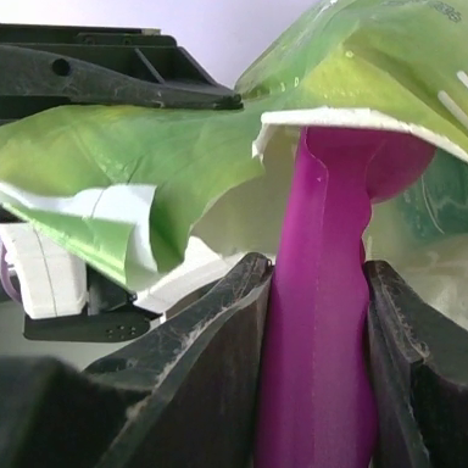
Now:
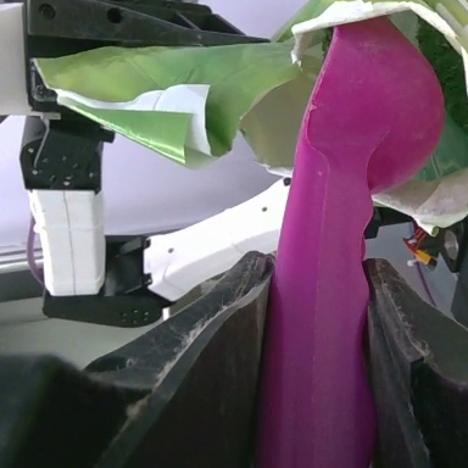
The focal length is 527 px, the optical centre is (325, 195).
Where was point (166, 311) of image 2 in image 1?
[159, 319]
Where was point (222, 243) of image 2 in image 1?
[208, 258]
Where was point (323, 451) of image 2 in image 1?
moved
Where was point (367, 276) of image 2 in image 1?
on the gripper
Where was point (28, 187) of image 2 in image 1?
out of view
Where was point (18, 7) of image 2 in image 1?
out of view
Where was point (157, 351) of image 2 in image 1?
on the gripper
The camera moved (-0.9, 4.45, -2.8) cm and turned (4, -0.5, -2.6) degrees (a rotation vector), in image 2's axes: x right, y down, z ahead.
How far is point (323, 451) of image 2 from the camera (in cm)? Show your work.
Same point in image 1: it moved, so can't triangulate
Depth by eye ≈ 8.7 cm
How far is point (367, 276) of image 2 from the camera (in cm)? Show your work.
Same point in image 1: it moves with the camera, so can't triangulate
Depth by eye ≈ 11.9 cm
